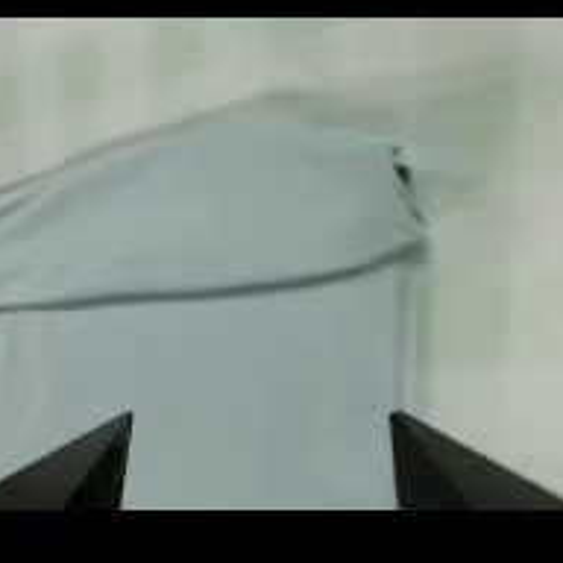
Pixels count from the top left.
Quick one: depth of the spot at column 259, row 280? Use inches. ~13.6 in
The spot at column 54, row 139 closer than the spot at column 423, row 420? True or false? false
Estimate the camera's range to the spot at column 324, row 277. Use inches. ~12.8 in
